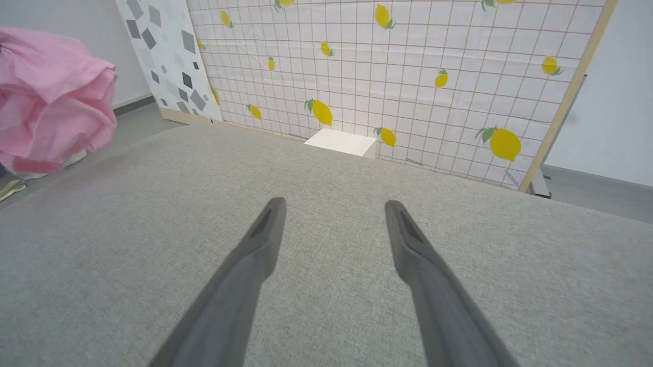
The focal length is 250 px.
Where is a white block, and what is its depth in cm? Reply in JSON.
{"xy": [340, 141], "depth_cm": 80.7}
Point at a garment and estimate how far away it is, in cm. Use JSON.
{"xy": [51, 102], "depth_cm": 24.0}
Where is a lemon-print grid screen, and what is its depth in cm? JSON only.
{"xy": [408, 76], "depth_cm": 65.6}
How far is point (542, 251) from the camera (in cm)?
20.1
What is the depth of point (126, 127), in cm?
134.4
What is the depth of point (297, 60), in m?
0.795
